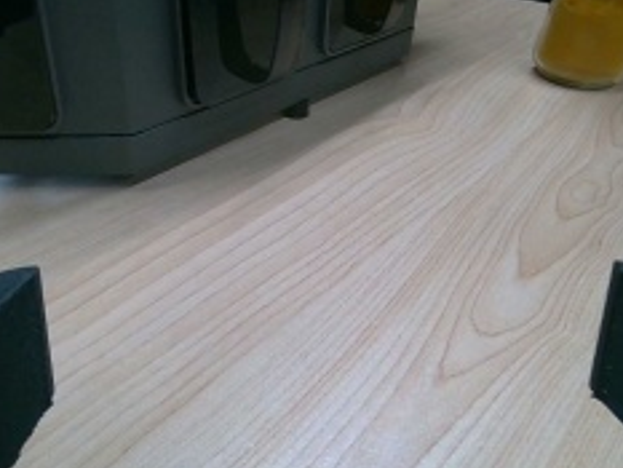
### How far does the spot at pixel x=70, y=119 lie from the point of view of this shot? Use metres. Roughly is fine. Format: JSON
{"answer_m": 0.26}

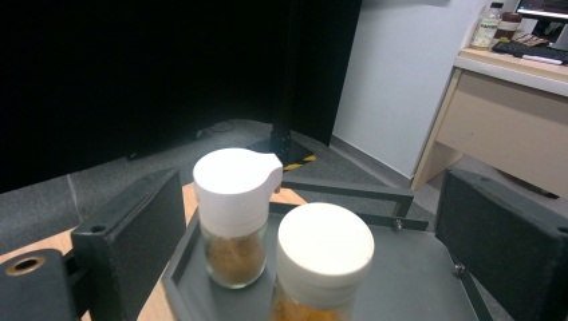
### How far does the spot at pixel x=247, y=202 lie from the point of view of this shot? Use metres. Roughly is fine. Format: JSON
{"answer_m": 0.21}

